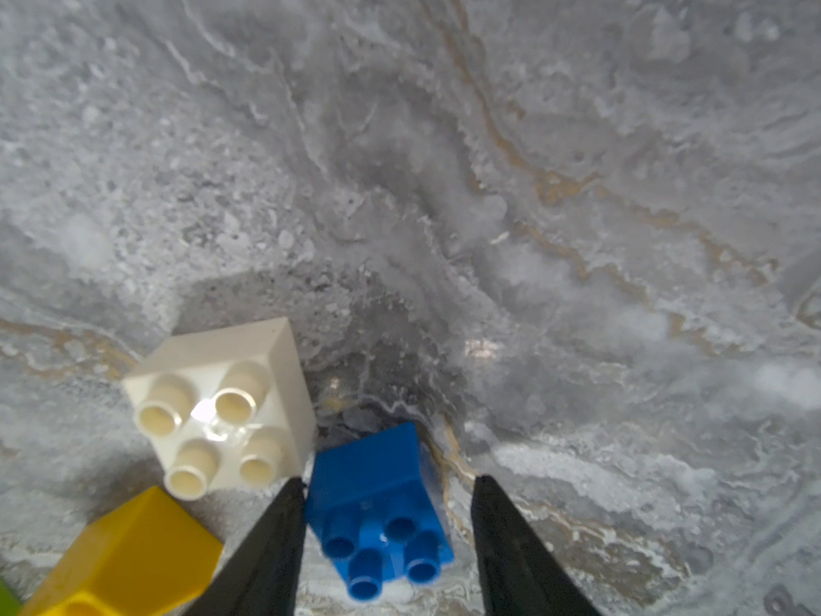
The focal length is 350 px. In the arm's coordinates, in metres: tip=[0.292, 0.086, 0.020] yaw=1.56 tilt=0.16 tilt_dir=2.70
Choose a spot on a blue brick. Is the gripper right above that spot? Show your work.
Blue brick: at (376, 520)
Spot straight below the gripper: (396, 498)
Offset right in the picture ≈ -0.006 m
Offset up in the picture ≈ 0.004 m
Picture right, in the arm's axes = (cos(yaw), sin(yaw)) = (cos(1.56), sin(1.56)) = (0.011, 1.000)
Picture up, in the arm's axes = (-sin(yaw), cos(yaw)) = (-1.000, 0.011)
Move = offset right × picture right + offset up × picture up = -0.006 × (0.011, 1.000) + 0.004 × (-1.000, 0.011) = (-0.004, -0.006) m
New position = tip + move = (0.292, 0.086) + (-0.004, -0.006) = (0.288, 0.080) m
Length of the move = √((-0.004)² + (-0.006)²) = 0.007 m
Lined up (within 0.02 m)? 0.007 < 0.02, so yes
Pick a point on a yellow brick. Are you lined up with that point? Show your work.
Yellow brick: at (140, 561)
Spot straight below the gripper: (396, 498)
Offset right in the picture ≈ -0.070 m
Offset up in the picture ≈ -0.014 m
Picture right, in the arm's axes = (cos(yaw), sin(yaw)) = (cos(1.56), sin(1.56)) = (0.011, 1.000)
Picture up, in the arm's axes = (-sin(yaw), cos(yaw)) = (-1.000, 0.011)
Move = offset right × picture right + offset up × picture up = -0.070 × (0.011, 1.000) + (-0.014) × (-1.000, 0.011) = (0.013, -0.070) m
New position = tip + move = (0.292, 0.086) + (0.013, -0.070) = (0.305, 0.016) m
Length of the move = √(0.013² + (-0.070)²) = 0.071 m
Lined up (within 0.02 m)? 0.071 ≥ 0.02, so no
